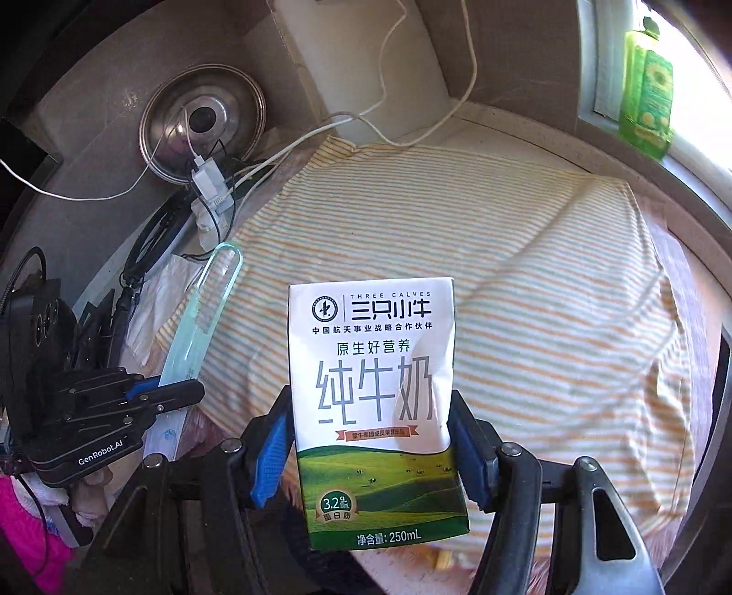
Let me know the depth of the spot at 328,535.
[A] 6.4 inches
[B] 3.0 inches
[B] 3.0 inches
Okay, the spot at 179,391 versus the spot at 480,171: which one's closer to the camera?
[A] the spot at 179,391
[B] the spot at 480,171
[A] the spot at 179,391
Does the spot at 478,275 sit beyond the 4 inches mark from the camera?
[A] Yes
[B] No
[A] Yes
